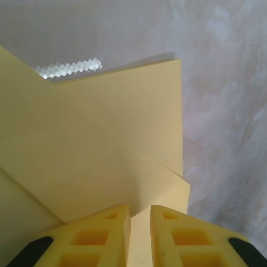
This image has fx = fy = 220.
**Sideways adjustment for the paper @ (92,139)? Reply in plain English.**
Measured sideways from the fingers, the position of the paper @ (92,139) is 0.016 meters to the left.

